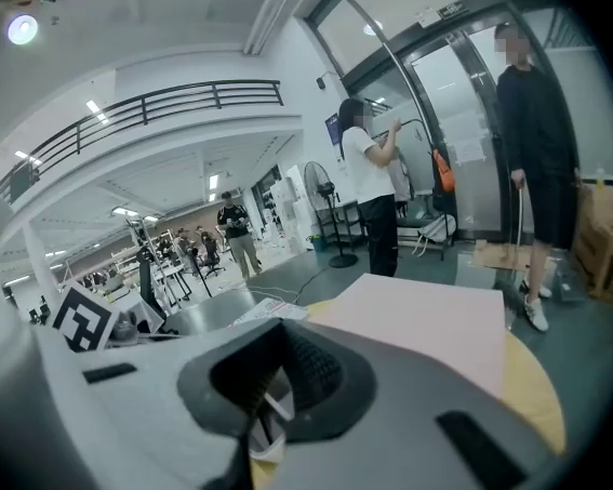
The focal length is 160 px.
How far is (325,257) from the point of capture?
2.678 meters

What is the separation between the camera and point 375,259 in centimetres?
109.9

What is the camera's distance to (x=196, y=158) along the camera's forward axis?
104.43 inches

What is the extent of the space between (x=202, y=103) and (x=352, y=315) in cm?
354.3

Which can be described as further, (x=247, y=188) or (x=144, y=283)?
(x=247, y=188)

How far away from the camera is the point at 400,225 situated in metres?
2.500

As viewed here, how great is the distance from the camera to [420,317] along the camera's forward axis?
250mm

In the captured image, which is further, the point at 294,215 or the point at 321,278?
the point at 294,215

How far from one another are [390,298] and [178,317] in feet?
9.586

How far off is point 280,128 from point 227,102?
44.14 inches

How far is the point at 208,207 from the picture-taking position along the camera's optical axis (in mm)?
4459

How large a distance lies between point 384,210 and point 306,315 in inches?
34.80

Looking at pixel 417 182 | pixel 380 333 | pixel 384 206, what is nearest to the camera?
pixel 380 333

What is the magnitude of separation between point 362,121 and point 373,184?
0.446m

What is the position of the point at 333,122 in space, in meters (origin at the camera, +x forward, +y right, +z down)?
(2.248, 0.483, -1.941)

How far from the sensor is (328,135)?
2.454 metres

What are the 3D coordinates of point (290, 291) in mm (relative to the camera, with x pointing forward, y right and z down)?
(2012, -198, 589)

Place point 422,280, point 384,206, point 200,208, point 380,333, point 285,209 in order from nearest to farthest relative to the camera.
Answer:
point 380,333
point 384,206
point 422,280
point 285,209
point 200,208

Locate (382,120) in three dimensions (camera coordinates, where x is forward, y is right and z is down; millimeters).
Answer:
(1975, 1164, -1797)

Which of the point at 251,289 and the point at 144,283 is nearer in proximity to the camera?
the point at 144,283

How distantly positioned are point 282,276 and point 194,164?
313.2 cm

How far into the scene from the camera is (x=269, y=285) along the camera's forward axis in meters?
2.358

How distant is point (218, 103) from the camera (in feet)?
6.718
